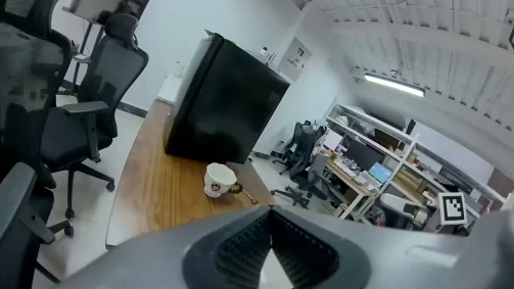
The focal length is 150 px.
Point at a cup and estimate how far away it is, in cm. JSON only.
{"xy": [216, 185], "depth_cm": 45.8}
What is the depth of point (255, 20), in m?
1.979
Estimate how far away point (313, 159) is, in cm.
185.0
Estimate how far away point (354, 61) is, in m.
3.190
